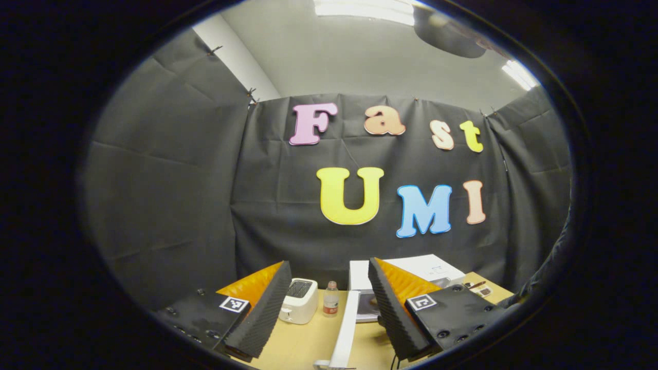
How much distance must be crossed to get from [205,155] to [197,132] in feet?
0.48

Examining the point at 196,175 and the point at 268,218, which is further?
the point at 268,218

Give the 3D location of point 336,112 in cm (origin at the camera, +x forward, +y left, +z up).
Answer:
(97.5, -5.1, 55.8)

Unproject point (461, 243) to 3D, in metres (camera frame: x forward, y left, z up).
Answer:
(0.713, -0.827, -0.392)

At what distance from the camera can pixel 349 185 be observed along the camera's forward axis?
0.86m

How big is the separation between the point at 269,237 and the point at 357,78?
103.93 inches

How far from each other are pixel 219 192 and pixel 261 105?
79.6 centimetres

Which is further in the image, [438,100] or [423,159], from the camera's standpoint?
[438,100]

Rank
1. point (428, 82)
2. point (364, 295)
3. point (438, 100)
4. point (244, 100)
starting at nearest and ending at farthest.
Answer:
point (364, 295) < point (244, 100) < point (428, 82) < point (438, 100)

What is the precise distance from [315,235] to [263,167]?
0.52m

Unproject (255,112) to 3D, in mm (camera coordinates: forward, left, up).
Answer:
(1002, 534, 628)

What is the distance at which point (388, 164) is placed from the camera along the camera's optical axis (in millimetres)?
868

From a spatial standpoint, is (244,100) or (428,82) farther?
(428,82)

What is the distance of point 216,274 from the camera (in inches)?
23.69

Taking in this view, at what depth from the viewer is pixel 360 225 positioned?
0.79 m

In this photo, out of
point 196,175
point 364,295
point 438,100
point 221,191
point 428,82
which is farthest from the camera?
point 438,100

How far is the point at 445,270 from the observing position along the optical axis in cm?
43.7

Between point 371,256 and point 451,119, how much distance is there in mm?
1236

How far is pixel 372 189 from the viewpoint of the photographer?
82.9cm

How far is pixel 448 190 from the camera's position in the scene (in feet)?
2.60

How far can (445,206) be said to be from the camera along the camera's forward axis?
780 mm

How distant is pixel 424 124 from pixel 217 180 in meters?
1.33

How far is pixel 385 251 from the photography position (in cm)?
76.1
